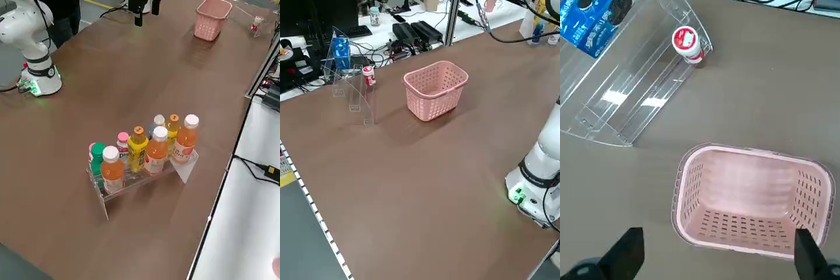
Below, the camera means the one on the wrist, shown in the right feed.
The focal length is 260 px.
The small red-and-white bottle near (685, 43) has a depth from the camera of 52 centimetres.
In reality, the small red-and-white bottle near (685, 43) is 5 centimetres wide.
